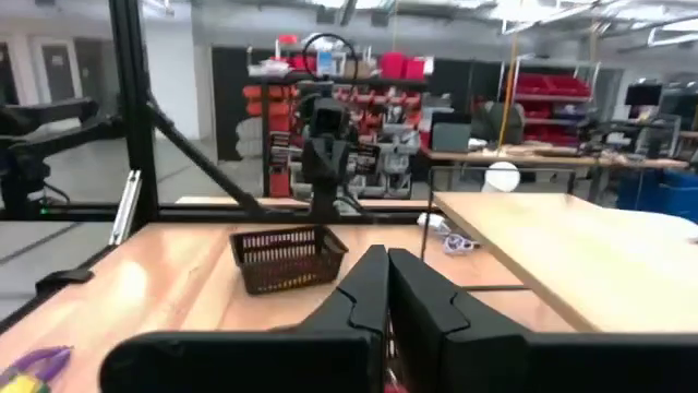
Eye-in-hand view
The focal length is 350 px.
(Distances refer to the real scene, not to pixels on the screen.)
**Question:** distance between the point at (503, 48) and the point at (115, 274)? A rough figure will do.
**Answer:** Around 4.8 meters

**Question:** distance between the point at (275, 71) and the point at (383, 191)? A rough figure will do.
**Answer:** Around 1.1 meters

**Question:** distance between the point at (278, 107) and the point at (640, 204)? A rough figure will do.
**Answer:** Around 2.8 meters

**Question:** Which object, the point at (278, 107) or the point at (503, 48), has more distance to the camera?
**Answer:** The point at (503, 48)

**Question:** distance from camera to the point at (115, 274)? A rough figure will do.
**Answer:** Around 0.5 meters

